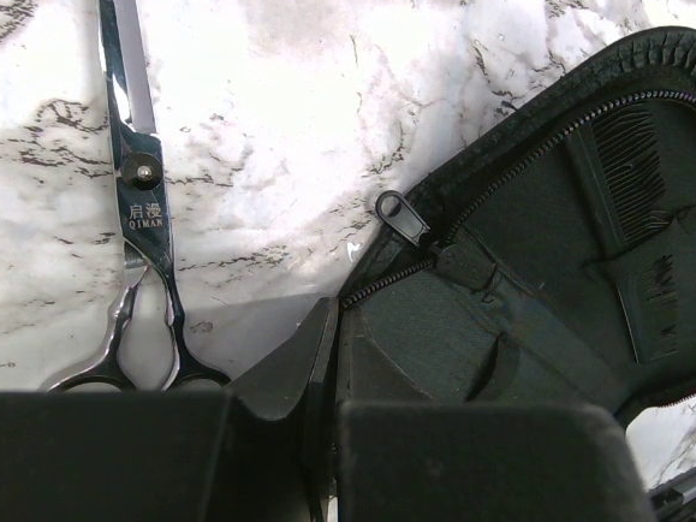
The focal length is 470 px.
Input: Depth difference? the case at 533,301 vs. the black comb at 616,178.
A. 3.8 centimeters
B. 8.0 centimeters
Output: A.
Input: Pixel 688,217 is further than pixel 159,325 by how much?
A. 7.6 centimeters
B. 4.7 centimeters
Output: B.
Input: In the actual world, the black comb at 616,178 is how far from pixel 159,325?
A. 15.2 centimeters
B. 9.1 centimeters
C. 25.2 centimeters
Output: A.
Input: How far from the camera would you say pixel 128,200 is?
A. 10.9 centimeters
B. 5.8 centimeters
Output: A.
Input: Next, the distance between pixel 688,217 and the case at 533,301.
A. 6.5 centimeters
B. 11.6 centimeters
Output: A.
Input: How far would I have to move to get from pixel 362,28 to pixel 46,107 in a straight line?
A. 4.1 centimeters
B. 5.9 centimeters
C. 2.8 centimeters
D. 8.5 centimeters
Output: D.
